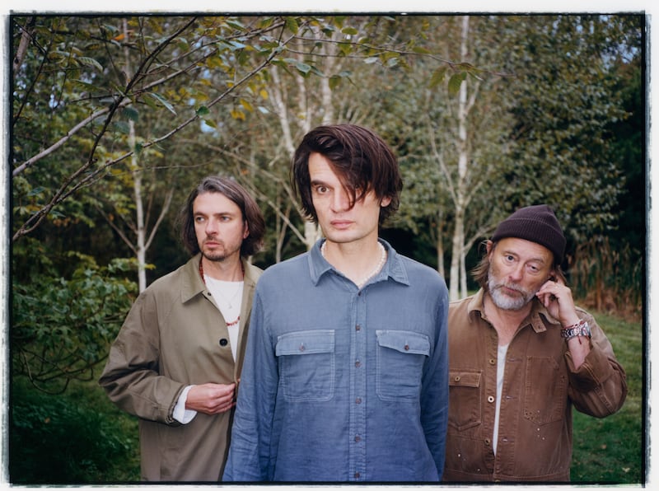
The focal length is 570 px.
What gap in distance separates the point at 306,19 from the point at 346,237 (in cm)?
112

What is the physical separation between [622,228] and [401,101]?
13.1 ft

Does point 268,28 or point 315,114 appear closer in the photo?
point 268,28

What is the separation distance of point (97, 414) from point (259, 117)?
4380 millimetres

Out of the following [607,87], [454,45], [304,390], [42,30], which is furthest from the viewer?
[454,45]

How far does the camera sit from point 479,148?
21.1 feet

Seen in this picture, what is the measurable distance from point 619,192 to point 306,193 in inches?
83.4

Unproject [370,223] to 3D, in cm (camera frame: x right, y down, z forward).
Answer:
(16, -9, 229)

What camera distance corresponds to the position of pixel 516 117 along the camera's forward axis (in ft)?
19.8

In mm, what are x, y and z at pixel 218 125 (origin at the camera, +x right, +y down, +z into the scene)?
(-1418, -1534, 7305)

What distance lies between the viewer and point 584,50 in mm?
3850

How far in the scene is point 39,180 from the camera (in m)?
4.14

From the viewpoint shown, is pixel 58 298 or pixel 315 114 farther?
pixel 315 114

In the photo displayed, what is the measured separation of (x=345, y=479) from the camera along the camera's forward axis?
7.22 ft

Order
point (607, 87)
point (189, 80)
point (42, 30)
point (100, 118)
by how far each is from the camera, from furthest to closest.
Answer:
point (189, 80)
point (607, 87)
point (100, 118)
point (42, 30)

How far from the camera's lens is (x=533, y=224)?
2438 millimetres

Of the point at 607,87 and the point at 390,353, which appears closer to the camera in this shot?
the point at 390,353

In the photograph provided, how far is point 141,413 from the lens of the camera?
2.41 metres

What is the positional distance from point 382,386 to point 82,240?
14.0ft

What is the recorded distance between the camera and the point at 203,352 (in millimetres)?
2443

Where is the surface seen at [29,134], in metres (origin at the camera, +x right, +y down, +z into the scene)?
(-1.83, -0.67, 3.47)

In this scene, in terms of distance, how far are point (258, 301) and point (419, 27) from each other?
3.40m

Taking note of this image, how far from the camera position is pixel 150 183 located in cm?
722
